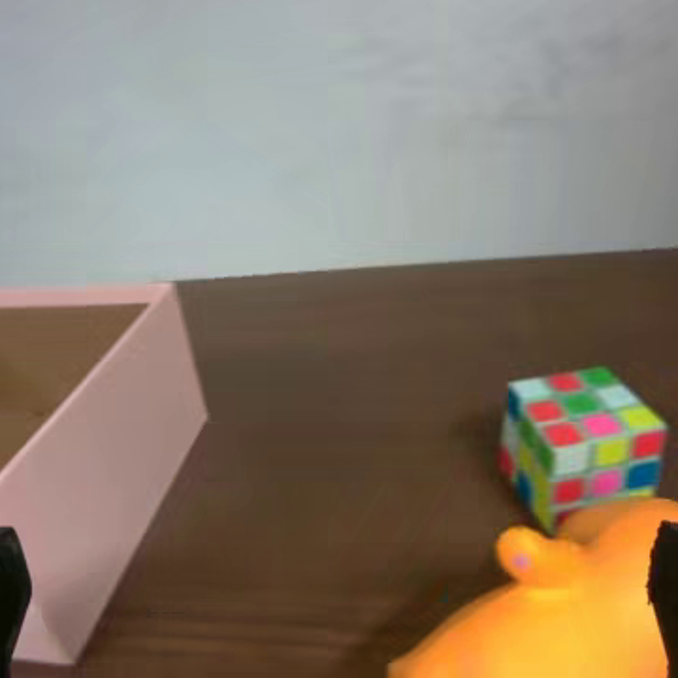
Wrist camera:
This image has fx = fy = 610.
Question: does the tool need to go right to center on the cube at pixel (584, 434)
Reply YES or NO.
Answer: YES

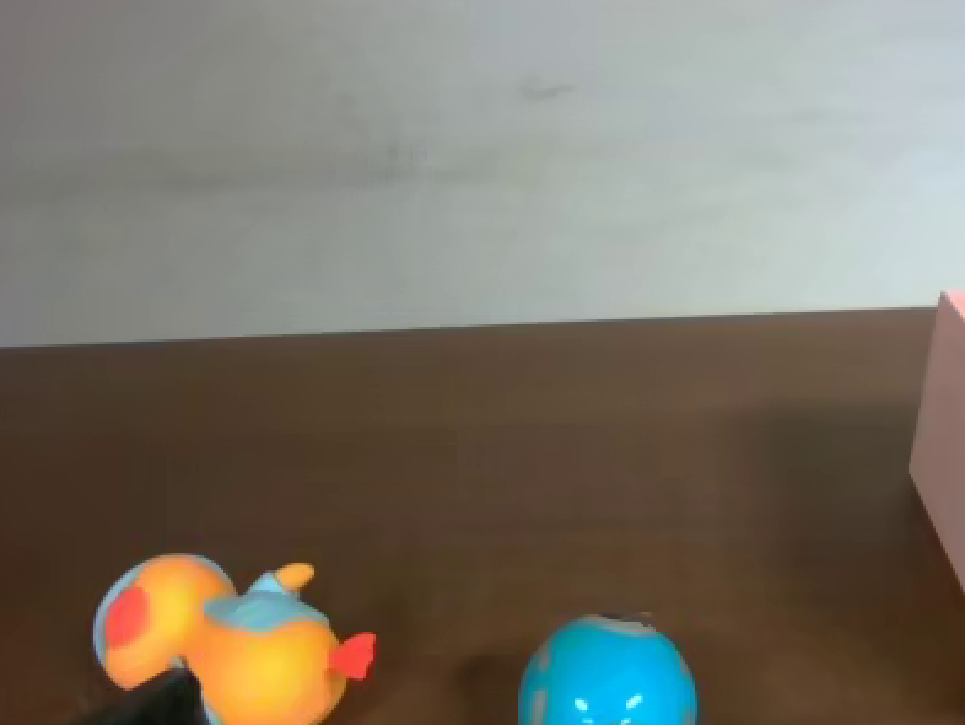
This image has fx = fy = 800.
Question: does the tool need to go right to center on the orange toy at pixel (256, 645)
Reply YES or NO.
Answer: NO

